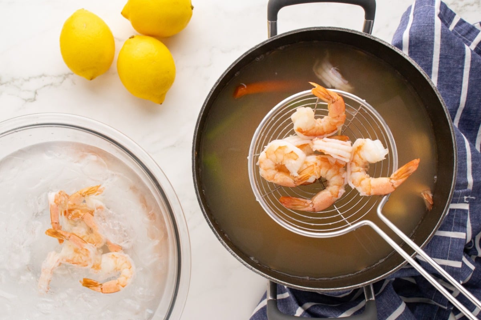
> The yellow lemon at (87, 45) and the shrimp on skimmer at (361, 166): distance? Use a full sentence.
The straight-line distance between the yellow lemon at (87, 45) and the shrimp on skimmer at (361, 166) is 13.3in.
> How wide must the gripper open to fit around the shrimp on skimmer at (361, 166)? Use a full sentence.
The real width of the shrimp on skimmer at (361, 166) is roughly 2.2in.
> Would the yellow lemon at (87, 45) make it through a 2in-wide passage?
No
